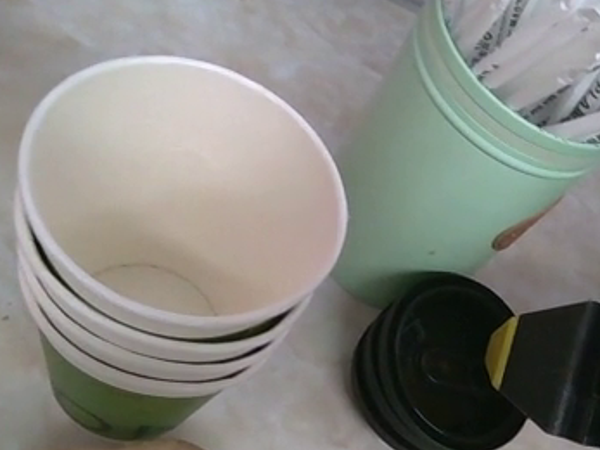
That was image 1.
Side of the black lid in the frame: right.
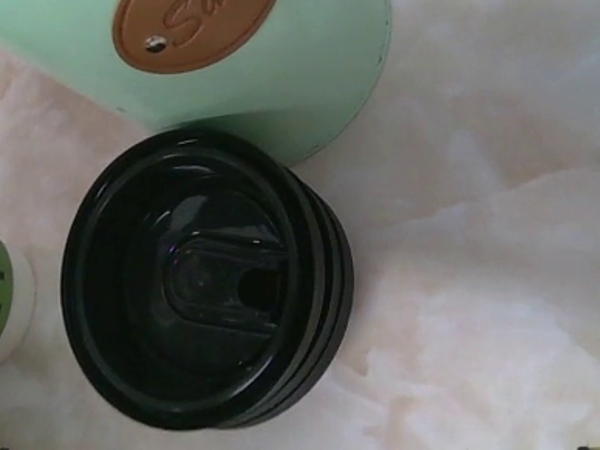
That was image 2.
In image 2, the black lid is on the left.
